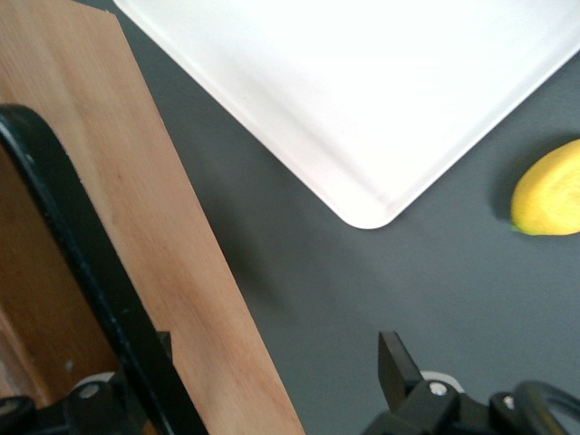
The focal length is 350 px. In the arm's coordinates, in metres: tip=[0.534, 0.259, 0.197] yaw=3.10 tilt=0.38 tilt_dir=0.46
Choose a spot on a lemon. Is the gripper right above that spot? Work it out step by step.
Lemon: at (546, 194)
Where the gripper would land: (356, 208)
Error right in the picture ≈ 0.148 m
Error up in the picture ≈ 0.031 m
Picture right, in the arm's axes = (cos(yaw), sin(yaw)) = (cos(3.10), sin(3.10)) = (-0.999, 0.042)
Picture up, in the arm's axes = (-sin(yaw), cos(yaw)) = (-0.042, -0.999)
Move = error right · picture right + error up · picture up = 0.148 · (-0.999, 0.042) + 0.031 · (-0.042, -0.999) = (-0.149, -0.025) m
Target = tip + move = (0.534, 0.259) + (-0.149, -0.025) = (0.385, 0.234) m
Distance to move = √((-0.149)² + (-0.025)²) = 0.151 m
Lined up (within 0.02 m)? 0.151 ≥ 0.02, so no
